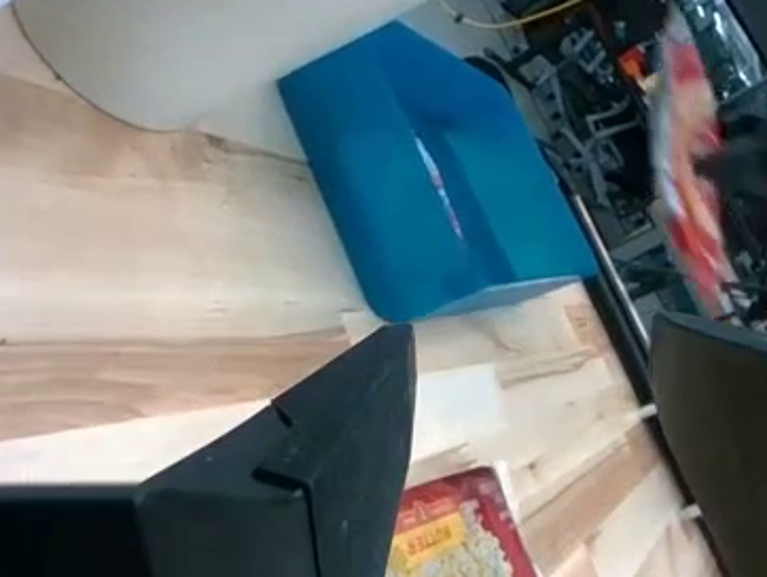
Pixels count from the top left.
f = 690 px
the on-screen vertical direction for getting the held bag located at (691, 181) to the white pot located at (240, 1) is up
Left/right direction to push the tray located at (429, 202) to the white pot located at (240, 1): left.
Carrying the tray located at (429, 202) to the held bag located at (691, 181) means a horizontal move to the right in the frame.
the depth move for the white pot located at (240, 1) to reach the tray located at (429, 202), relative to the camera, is farther
